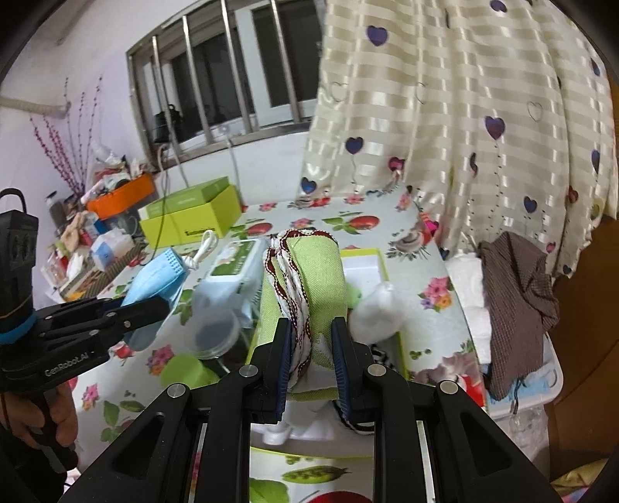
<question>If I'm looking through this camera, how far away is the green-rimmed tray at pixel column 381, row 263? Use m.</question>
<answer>0.33</answer>
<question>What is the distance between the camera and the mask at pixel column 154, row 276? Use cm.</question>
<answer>15</answer>
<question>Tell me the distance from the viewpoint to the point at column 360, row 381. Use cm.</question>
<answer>7</answer>
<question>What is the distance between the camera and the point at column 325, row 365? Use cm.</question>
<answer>11</answer>
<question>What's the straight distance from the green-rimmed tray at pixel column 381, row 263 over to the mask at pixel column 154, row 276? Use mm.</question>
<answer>283</answer>
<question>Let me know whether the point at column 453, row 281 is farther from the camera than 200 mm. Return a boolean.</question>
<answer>True</answer>
